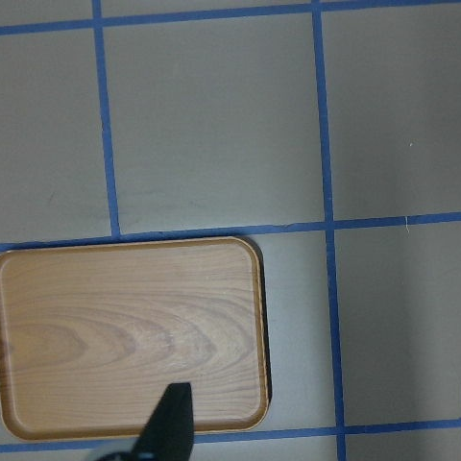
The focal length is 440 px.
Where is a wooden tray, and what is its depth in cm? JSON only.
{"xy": [103, 324], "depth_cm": 51.2}
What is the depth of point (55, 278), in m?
0.509
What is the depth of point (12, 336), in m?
0.512
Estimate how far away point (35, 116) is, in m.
0.499
